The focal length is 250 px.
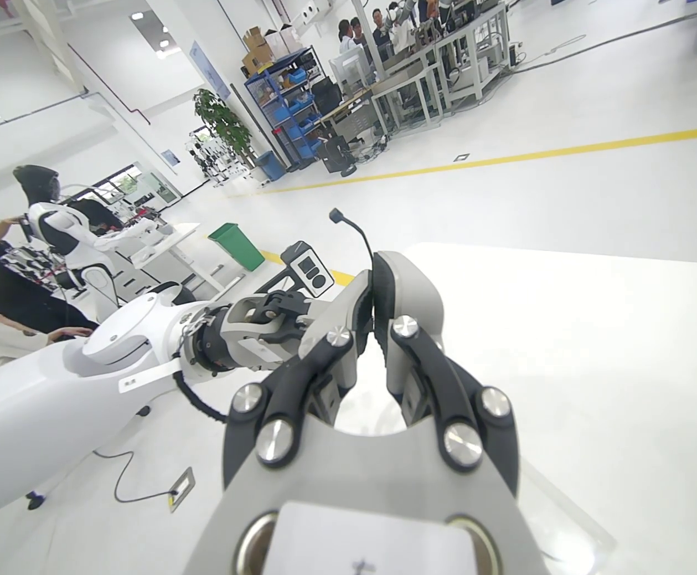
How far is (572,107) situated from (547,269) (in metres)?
2.67

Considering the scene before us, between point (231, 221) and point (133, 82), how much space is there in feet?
12.06

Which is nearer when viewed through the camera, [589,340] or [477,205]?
[589,340]

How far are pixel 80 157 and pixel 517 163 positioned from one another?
7.38 m

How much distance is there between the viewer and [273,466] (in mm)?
58

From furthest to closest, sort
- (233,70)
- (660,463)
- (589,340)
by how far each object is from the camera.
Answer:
(233,70) → (589,340) → (660,463)

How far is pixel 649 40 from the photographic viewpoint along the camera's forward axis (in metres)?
1.94

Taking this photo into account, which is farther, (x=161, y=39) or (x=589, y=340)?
(x=161, y=39)

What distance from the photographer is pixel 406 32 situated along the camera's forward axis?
303.3 cm

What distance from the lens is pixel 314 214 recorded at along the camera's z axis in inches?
117.83

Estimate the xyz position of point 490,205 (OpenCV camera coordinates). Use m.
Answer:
(0.979, -0.565, 1.565)

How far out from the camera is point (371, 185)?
279.3 centimetres

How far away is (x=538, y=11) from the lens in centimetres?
368.8

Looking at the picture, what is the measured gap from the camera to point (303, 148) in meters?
4.72

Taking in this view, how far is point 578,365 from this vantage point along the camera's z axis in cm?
26.6

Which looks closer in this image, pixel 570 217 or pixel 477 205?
pixel 570 217

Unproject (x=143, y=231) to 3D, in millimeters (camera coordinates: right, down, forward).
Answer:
(-1799, -515, 2335)

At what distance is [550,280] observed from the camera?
0.34m

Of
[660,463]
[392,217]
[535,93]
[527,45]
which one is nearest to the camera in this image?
[660,463]

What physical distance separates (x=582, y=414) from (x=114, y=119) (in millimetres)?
7684

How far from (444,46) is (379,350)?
13.787 ft

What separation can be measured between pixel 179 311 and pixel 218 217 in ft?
17.29

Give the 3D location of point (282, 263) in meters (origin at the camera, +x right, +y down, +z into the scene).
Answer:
(-0.636, -0.245, 2.482)
